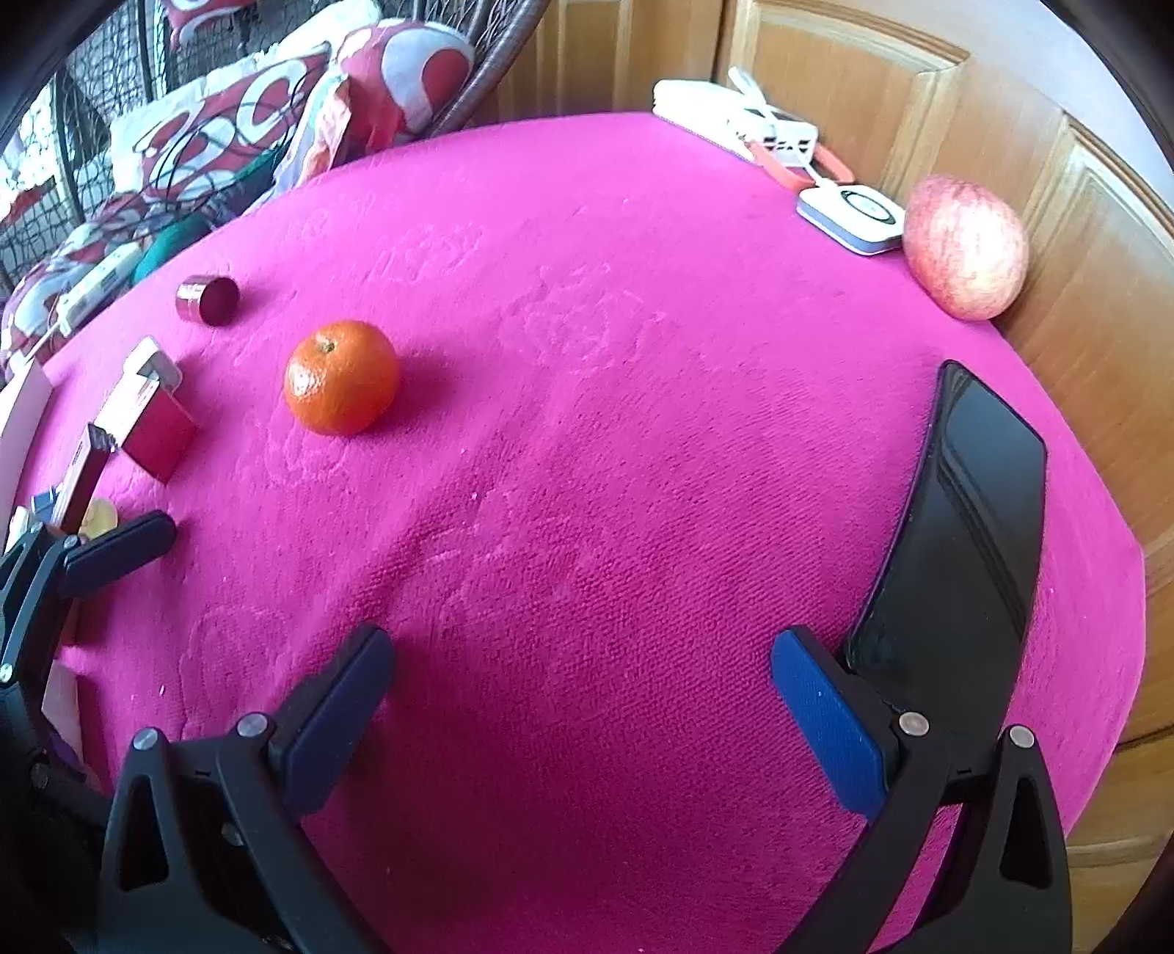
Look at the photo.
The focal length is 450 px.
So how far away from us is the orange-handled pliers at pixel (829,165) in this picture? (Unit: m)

The estimated depth of the orange-handled pliers at pixel (829,165) from the camera is 0.246 metres.

